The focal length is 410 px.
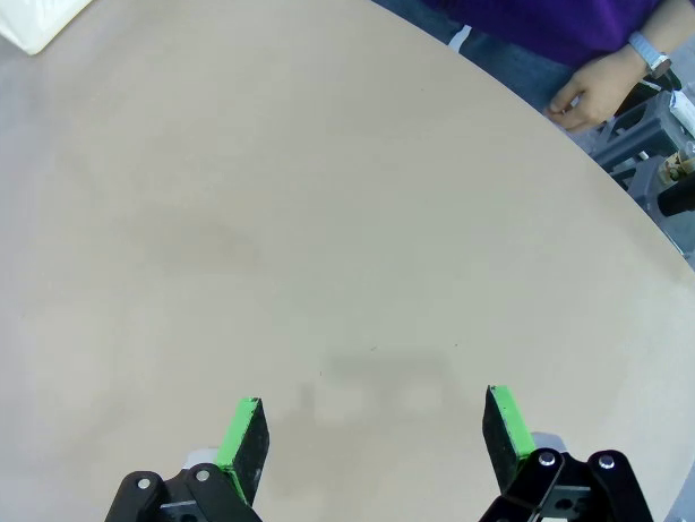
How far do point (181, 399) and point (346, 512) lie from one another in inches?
5.44

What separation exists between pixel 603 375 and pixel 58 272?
44.3cm

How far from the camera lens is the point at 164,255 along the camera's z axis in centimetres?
27.0

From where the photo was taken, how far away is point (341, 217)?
0.944 feet

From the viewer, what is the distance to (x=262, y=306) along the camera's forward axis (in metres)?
0.270

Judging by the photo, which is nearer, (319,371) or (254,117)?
(319,371)

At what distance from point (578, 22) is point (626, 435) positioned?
40.4 cm

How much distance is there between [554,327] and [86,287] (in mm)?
356

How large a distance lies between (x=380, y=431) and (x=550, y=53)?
17.22 inches

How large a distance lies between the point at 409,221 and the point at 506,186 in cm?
8.9

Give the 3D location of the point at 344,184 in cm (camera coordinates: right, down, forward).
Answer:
(-0.2, -5.6, 29.3)

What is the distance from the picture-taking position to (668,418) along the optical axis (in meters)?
0.281

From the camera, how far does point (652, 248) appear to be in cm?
31.3

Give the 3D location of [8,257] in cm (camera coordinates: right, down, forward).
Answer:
(-28.0, -0.5, 25.5)

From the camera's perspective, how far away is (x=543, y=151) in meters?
0.319

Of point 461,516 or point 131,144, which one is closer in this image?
point 461,516

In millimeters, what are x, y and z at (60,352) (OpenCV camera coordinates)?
(-214, 67, 247)

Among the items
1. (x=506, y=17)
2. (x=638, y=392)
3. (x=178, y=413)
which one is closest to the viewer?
(x=178, y=413)

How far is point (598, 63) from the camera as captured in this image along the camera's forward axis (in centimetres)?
36.3

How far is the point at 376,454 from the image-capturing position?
256 mm

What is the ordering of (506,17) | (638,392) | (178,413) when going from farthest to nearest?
(506,17) → (638,392) → (178,413)

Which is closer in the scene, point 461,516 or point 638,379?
point 461,516

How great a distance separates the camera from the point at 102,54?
30.0 centimetres
